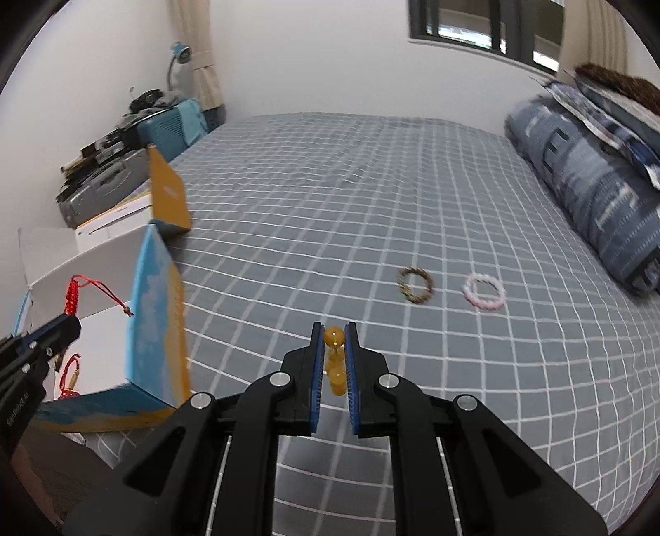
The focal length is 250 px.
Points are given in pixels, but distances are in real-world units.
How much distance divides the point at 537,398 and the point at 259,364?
33.6 cm

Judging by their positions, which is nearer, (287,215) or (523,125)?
(287,215)

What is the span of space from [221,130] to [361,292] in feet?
3.851

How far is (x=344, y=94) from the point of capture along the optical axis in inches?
37.48

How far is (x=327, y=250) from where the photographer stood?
0.414 m

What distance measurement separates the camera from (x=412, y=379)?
0.246 metres

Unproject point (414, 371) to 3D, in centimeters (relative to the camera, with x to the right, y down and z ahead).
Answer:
(8.5, 11.3, 25.3)

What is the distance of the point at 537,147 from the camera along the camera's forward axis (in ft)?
1.925

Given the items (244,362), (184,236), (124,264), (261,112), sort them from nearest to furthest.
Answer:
(244,362) < (124,264) < (184,236) < (261,112)

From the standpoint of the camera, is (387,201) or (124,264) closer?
(124,264)

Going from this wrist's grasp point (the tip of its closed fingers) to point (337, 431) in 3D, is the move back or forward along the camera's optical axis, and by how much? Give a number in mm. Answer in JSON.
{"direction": "forward", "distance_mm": 81}

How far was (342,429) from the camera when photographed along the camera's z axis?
0.696 feet

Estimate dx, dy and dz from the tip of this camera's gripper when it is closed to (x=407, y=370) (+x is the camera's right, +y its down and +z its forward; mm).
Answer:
(76, 75, 126)

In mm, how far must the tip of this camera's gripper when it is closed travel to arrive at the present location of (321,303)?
200

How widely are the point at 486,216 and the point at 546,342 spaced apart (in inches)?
13.31

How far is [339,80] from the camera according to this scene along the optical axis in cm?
90.8

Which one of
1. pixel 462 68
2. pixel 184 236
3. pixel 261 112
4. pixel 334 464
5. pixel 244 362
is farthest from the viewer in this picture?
pixel 261 112

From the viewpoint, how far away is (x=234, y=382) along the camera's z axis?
0.248 m

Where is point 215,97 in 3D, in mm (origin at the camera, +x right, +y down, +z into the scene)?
(-626, -879, 980)

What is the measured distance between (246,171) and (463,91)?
0.940m

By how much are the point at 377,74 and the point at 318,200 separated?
0.779 m

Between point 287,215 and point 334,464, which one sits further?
point 287,215

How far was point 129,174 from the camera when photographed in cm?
73.1

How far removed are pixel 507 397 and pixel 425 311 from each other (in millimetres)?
156

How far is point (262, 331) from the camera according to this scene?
29.7cm

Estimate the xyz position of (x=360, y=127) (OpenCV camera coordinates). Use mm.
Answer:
(94, -568, 910)

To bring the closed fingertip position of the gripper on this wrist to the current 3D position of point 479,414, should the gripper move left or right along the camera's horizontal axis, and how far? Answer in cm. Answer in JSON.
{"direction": "right", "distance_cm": 3.9}
